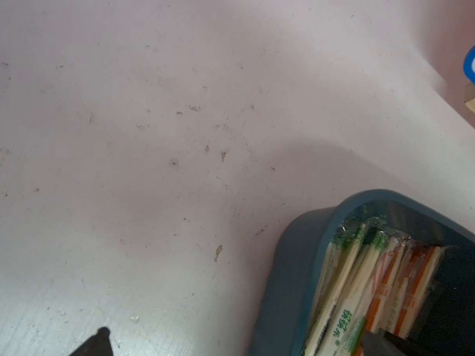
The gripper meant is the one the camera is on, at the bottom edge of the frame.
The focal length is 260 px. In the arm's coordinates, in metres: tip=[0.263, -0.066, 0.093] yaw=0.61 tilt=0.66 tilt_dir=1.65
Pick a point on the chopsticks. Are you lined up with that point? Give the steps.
Chopsticks: at (345, 296)
Going straight down, the gripper lands at: (186, 296)
Error right in the picture ≈ 0.112 m
Error up in the picture ≈ -0.007 m
Picture right, in the arm's axes = (cos(yaw), sin(yaw)) = (cos(0.61), sin(0.61)) = (0.820, 0.573)
Picture up, in the arm's axes = (-sin(yaw), cos(yaw)) = (-0.573, 0.820)
Move = error right × picture right + error up × picture up = 0.112 × (0.820, 0.573) + (-0.007) × (-0.573, 0.820) = (0.096, 0.058) m
New position = tip + move = (0.263, -0.066) + (0.096, 0.058) = (0.359, -0.008) m
Length of the move = √(0.096² + 0.058²) = 0.112 m
Lined up (within 0.02 m)? 0.112 ≥ 0.02, so no
